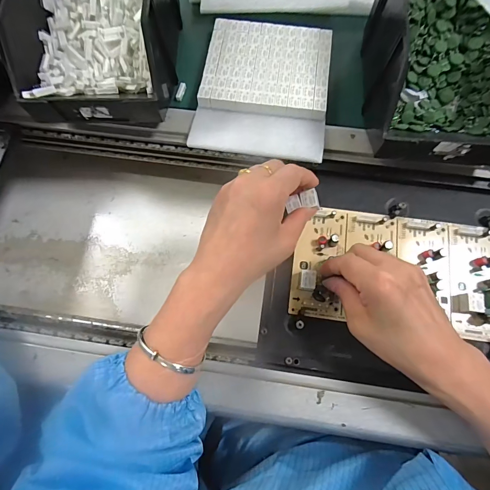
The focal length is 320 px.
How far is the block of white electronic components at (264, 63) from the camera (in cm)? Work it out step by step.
Edges: (205, 62), (328, 75)
Real size ≈ 15.8 cm
Size in pixels = sqrt((328 - 205)^2 + (75 - 62)^2) = 124 px
Distance from the camera = focal length * real size / size in pixels = 320 * 15.8 / 124 = 40.8 cm
